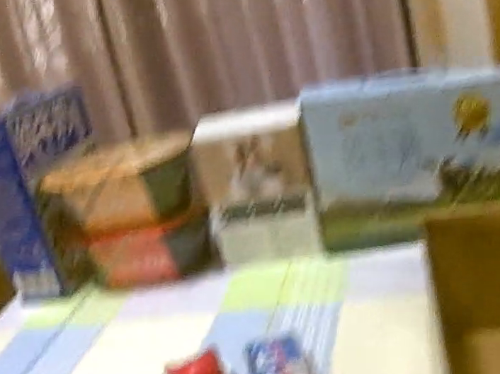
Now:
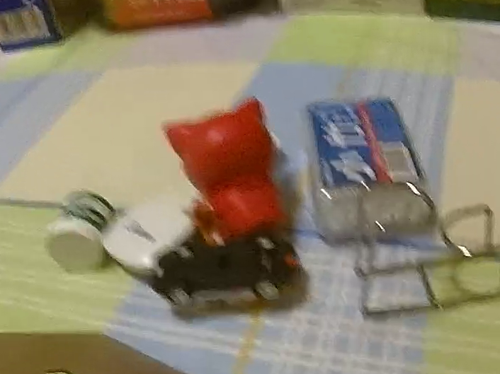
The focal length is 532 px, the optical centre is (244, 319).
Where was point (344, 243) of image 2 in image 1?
out of view
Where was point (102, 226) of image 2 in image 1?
out of view
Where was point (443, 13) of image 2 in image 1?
[336, 252]
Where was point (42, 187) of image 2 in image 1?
out of view
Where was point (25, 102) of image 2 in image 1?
[53, 347]
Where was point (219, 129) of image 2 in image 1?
[195, 368]
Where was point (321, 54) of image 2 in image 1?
[255, 302]
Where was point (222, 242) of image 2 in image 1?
out of view
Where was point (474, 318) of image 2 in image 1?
out of view
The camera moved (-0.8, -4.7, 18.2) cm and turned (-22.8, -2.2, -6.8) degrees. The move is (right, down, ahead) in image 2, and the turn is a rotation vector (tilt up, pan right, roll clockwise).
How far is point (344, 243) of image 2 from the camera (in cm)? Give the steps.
In image 1: out of view, so can't triangulate
Depth ≈ 24.9 cm
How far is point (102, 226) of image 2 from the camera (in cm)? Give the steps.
In image 1: out of view, so can't triangulate
Depth ≈ 26.0 cm
